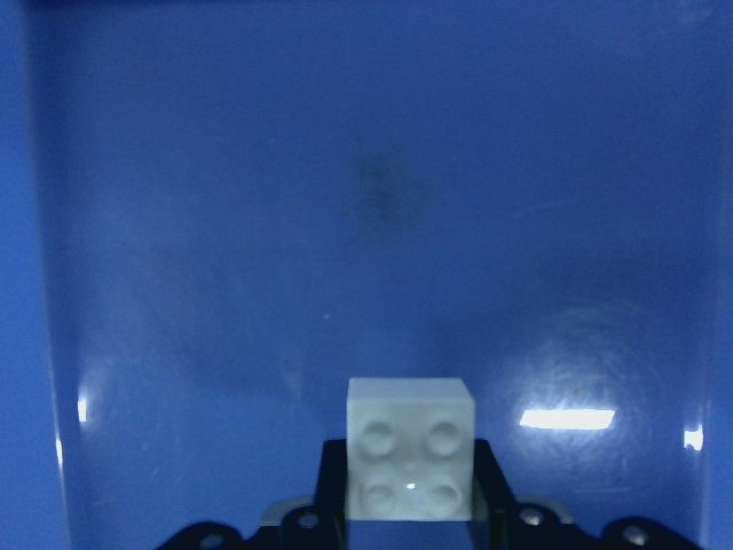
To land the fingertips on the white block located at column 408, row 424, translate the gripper two millimetres left, twenty-three millimetres up and twenty-five millimetres back.
